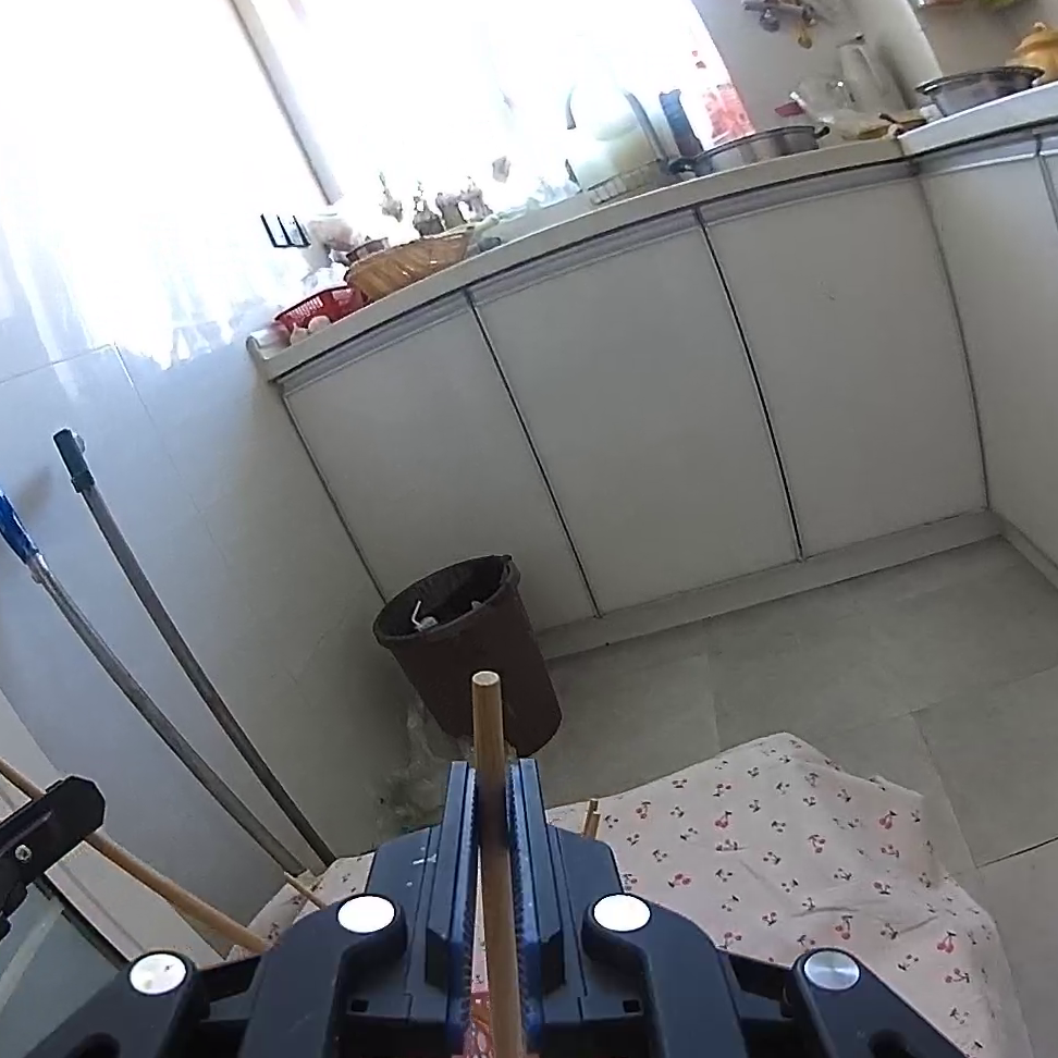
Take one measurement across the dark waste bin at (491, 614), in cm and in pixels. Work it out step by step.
Real size ≈ 21.6 cm
Opposite edges: (411, 683), (538, 645)
Apparent size = √((538 - 411)² + (683 - 645)²) = 133 px
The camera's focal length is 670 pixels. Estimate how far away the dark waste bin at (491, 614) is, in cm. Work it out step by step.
Distance from the camera = focal length · real size / apparent size = 670 · 21.6 / 133 = 108.8 cm
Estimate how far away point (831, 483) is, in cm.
105.7
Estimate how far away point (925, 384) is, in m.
0.925
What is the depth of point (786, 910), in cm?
40.2
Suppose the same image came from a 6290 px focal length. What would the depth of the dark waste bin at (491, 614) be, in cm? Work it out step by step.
Distance from the camera = focal length · real size / apparent size = 6290 · 21.6 / 133 = 1021.5 cm
